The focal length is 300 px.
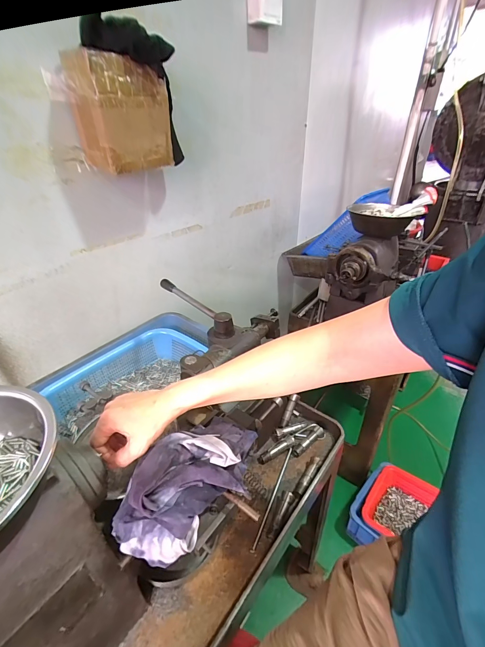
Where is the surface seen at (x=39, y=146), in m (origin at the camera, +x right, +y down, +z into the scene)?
(-0.379, -0.330, 0.559)

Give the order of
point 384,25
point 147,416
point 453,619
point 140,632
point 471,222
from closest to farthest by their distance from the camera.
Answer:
1. point 453,619
2. point 147,416
3. point 140,632
4. point 384,25
5. point 471,222

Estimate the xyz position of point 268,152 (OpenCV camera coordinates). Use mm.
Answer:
(95, -617, 1077)

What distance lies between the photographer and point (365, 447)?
3.672 ft

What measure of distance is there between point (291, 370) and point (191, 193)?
2.307 ft

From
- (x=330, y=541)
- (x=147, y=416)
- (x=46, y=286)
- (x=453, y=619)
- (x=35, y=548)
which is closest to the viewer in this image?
(x=453, y=619)

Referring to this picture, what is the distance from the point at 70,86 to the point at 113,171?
0.14 metres

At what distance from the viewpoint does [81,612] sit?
32.3 centimetres

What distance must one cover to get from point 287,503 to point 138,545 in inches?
11.03

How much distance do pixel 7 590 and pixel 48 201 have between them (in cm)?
61.6

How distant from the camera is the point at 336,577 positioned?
32.1 centimetres

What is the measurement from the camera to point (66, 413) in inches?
24.86

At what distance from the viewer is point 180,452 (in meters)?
0.35

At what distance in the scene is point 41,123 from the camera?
544 millimetres

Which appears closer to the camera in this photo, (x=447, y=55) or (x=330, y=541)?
(x=330, y=541)

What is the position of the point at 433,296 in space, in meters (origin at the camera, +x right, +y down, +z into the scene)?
(0.161, -0.023, 0.251)

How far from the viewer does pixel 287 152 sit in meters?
1.15

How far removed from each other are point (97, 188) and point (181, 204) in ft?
0.77

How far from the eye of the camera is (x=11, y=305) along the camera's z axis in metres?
0.62

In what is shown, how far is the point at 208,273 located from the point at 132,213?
12.78 inches

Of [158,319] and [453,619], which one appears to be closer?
[453,619]

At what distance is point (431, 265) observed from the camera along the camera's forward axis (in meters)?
1.21

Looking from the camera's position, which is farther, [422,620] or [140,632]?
[140,632]
